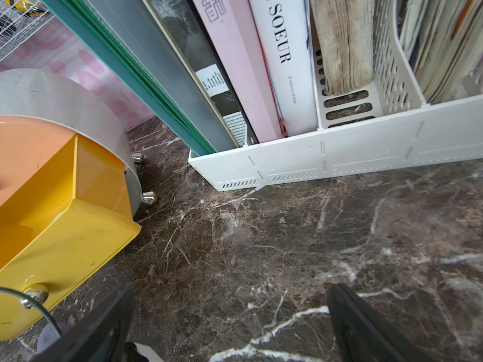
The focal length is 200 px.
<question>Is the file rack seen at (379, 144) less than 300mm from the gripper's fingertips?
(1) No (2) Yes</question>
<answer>2</answer>
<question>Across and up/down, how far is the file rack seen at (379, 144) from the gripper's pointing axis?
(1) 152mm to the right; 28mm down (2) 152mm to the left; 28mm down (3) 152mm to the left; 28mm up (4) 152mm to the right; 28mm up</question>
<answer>4</answer>
